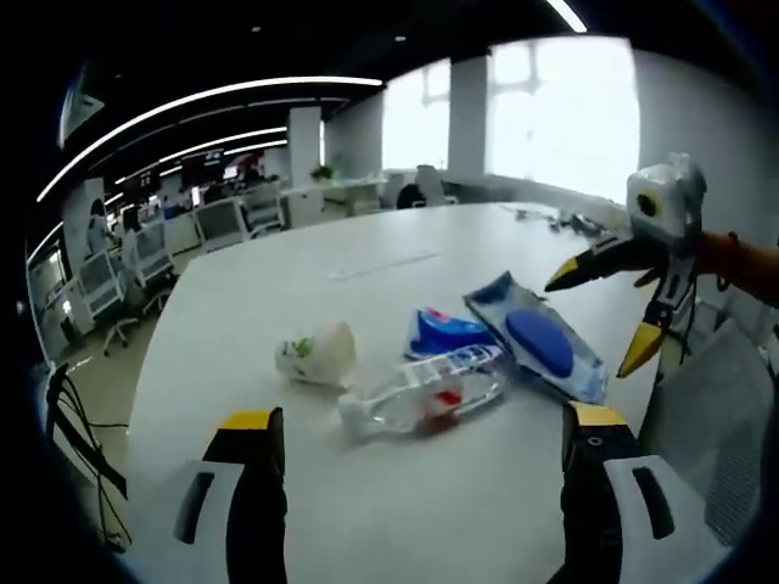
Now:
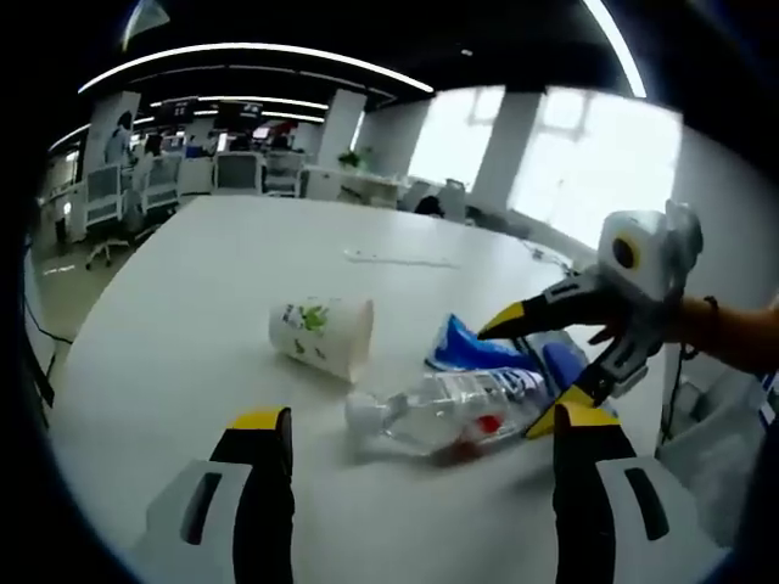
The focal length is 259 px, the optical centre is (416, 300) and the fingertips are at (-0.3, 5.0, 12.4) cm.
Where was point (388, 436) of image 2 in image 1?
[378, 421]
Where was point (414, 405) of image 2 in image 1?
[391, 395]
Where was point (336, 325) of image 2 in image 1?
[320, 349]
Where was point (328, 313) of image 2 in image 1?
[313, 341]
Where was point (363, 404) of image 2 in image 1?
[347, 402]
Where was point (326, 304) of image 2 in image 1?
[311, 334]
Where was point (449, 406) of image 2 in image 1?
[410, 392]
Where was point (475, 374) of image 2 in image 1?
[433, 359]
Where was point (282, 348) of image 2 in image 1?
[290, 375]
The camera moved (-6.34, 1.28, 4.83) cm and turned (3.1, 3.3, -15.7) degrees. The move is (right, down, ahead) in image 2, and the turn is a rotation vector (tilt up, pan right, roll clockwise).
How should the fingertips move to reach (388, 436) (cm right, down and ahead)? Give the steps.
Match in image 1: (378, 421)
Lens distortion: too large to triangulate
Depth ~ 17.0 cm
Right of the camera ~ -2.1 cm
Down from the camera ~ 9.9 cm
From the fingertips = (right, down, depth) - fingertips = (-2.1, 9.9, 17.0) - (-0.3, 5.0, 12.4) = (-1.8, 4.9, 4.6) cm
Is that point where the fingertips would close? no
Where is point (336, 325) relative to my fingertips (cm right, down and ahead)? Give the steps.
Match in image 1: (320, 349)
Lens distortion: too large to triangulate
Depth ~ 19.3 cm
Right of the camera ~ -6.2 cm
Down from the camera ~ 1.9 cm
From the fingertips = (right, down, depth) - fingertips = (-6.2, 1.9, 19.3) - (-0.3, 5.0, 12.4) = (-5.9, -3.1, 6.9) cm
Is that point where the fingertips would close? no
